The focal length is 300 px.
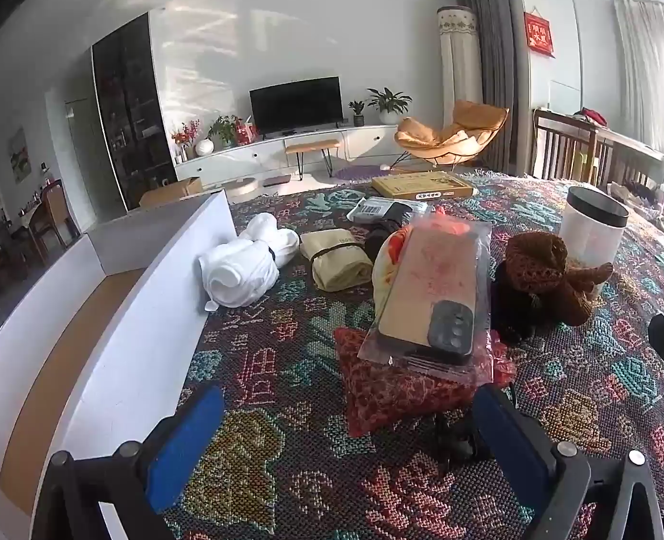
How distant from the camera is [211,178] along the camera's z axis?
2.787m

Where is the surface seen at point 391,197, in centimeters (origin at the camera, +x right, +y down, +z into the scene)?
(11.1, -13.7, 53.6)

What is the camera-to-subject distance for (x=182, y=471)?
6.7 cm

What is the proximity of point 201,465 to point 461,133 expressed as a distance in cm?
207.6

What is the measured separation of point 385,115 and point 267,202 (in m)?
2.542

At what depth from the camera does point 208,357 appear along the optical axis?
0.274 metres

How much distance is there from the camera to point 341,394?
22.3 centimetres

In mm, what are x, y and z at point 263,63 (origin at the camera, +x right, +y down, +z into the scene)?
(-708, -2108, 2396)

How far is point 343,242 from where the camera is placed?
0.366m

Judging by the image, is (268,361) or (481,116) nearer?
(268,361)

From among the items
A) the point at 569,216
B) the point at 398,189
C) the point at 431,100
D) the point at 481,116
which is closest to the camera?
the point at 569,216

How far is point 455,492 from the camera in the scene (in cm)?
13.9

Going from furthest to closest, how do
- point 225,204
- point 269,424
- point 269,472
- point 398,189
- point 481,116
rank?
point 481,116 → point 398,189 → point 225,204 → point 269,424 → point 269,472

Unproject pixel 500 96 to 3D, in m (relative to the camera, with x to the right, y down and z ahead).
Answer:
(1.487, -1.640, 2.029)

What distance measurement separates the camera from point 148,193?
251.4cm

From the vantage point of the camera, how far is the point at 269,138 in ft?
8.951

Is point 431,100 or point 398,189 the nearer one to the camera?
point 398,189

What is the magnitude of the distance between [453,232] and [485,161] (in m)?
2.747

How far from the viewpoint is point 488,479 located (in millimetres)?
140

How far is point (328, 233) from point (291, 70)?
2.874 m

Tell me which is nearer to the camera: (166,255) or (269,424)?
(269,424)

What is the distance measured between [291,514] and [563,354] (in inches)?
10.78

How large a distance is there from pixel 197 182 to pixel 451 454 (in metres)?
3.056
